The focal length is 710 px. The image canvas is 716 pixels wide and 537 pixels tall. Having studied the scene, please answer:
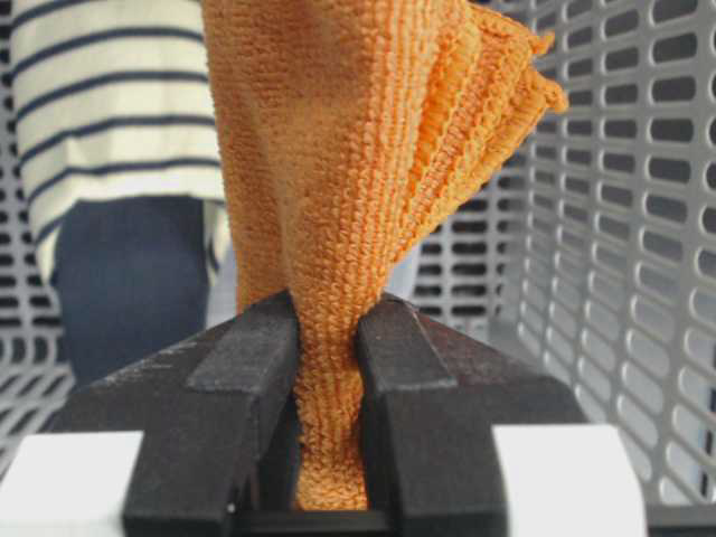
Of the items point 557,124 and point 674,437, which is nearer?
point 674,437

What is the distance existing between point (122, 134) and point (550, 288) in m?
0.227

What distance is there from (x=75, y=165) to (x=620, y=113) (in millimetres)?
229

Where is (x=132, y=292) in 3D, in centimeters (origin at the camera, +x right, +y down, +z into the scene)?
(-9.6, 1.3, 32.0)

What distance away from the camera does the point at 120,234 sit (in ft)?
1.028

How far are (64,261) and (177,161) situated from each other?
7.0cm

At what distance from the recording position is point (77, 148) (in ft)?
0.968

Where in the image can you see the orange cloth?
(358, 180)

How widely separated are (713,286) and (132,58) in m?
0.237

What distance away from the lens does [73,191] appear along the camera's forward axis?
300 millimetres

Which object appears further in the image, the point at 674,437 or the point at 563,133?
the point at 563,133

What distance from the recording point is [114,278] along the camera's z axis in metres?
0.316

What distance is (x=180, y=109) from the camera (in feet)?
0.957

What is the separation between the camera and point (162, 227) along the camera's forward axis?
0.321 meters

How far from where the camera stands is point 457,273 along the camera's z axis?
16.98 inches

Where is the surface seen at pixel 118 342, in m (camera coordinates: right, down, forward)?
(-0.103, 0.036, 0.322)

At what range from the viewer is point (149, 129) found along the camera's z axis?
0.957 feet
